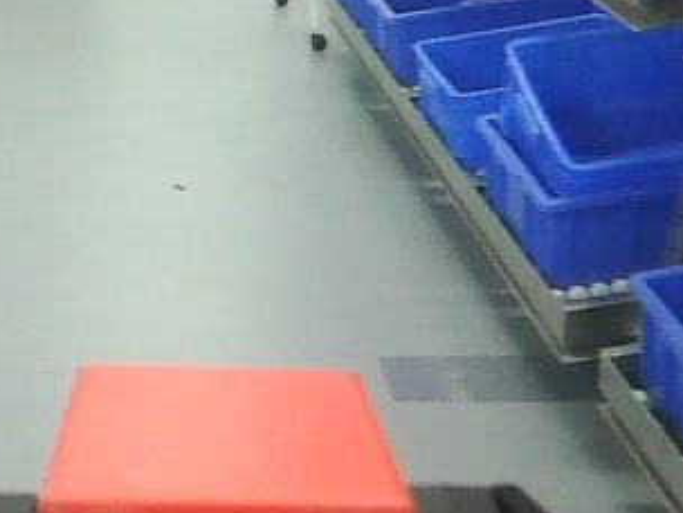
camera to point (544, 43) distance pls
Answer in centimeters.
~182.0 cm
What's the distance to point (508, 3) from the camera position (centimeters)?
~240.4 cm
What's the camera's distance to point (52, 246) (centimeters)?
~210.5 cm
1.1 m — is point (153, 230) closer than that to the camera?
no
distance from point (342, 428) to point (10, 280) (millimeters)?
~1971 mm
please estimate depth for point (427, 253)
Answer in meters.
~2.208 m
